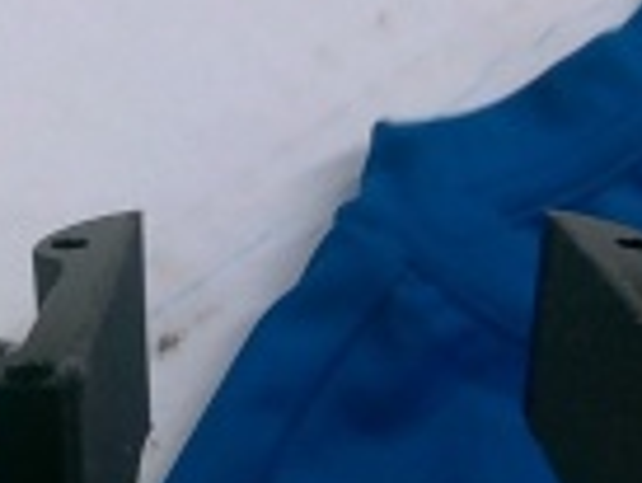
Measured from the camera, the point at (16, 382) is 0.073 m away.
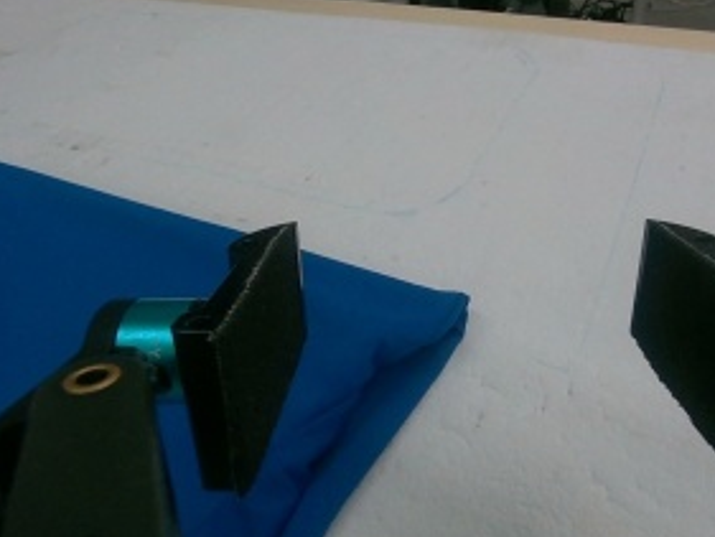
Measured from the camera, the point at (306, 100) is 0.338 m away.
